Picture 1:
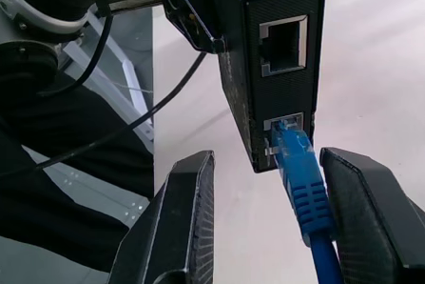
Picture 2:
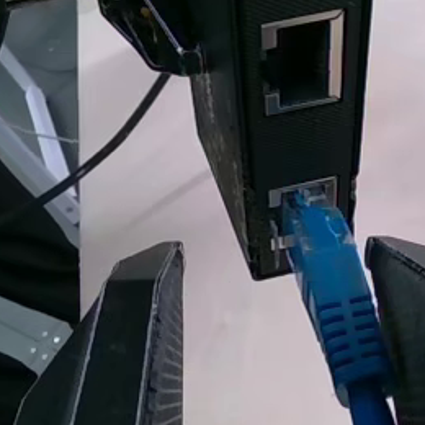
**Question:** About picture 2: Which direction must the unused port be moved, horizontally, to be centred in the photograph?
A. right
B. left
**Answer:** B.

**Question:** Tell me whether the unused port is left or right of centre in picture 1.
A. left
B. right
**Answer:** B.

